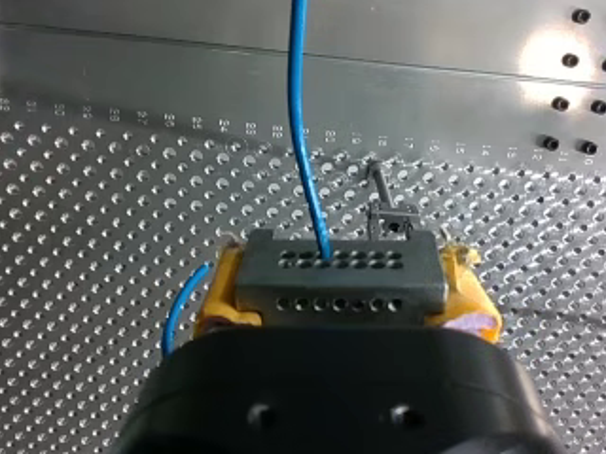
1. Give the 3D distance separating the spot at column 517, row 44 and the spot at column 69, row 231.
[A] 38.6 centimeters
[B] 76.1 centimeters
A
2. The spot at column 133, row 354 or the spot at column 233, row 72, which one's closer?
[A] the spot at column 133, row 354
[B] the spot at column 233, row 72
B
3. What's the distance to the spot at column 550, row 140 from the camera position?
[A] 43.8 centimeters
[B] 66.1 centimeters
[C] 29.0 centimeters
A
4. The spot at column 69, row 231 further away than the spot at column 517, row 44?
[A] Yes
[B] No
A
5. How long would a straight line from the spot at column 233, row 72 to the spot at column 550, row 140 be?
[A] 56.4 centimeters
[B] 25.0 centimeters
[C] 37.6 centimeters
B
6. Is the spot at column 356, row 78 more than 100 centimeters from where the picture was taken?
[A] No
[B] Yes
A
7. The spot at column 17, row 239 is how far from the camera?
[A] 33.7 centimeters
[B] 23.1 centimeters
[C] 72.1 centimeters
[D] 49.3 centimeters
D
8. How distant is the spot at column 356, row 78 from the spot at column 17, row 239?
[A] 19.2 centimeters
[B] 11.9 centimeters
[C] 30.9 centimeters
C
